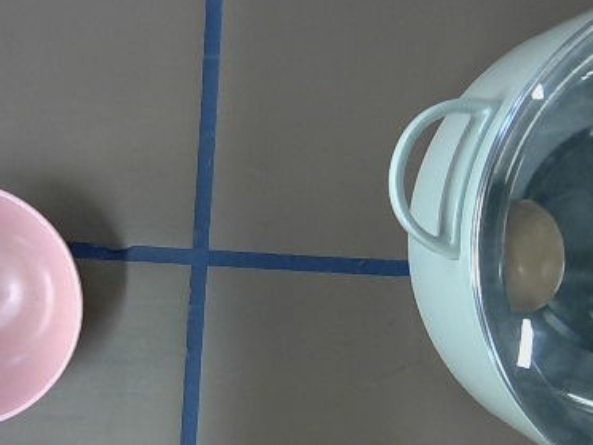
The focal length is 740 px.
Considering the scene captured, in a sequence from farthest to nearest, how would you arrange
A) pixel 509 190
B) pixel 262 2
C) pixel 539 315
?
pixel 262 2 → pixel 539 315 → pixel 509 190

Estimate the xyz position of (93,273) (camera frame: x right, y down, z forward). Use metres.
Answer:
(-0.125, 0.031, 0.446)

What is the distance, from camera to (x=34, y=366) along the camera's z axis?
41.8cm

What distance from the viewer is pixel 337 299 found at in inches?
17.98

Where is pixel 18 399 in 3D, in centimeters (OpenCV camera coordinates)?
(-15.5, 9.8, 39.8)

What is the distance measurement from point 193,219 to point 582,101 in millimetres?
230

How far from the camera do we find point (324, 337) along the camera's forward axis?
45.7 centimetres

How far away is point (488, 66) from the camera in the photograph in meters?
0.461

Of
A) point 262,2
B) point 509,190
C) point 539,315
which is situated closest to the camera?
point 509,190

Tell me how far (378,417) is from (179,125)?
0.717 feet

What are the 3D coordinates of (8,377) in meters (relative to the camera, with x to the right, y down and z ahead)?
(-0.169, 0.091, 0.419)

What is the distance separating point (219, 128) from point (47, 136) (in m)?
0.105

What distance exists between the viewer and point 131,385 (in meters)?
0.449

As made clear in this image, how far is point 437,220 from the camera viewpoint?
14.32 inches

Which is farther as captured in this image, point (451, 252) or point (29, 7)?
point (29, 7)

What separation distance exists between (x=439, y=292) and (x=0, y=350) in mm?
260

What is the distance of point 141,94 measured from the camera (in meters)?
0.447

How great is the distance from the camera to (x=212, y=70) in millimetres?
450

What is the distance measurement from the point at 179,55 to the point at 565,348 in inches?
11.11

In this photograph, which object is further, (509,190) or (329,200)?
(329,200)

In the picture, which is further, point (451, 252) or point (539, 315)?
point (539, 315)

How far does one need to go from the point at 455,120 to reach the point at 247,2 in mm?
155

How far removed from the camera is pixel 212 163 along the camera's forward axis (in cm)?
45.1
